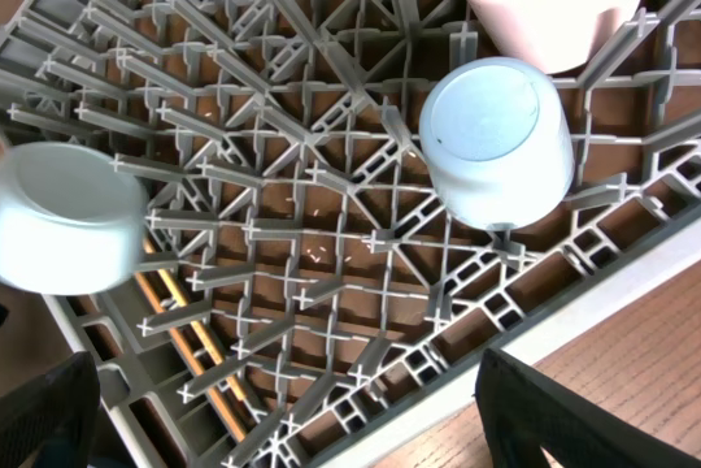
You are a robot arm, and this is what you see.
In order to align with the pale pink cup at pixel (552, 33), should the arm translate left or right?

Right

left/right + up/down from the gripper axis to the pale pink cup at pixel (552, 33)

Right: 5.3 inches / up: 3.0 inches

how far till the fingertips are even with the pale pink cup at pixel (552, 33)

6.6 inches

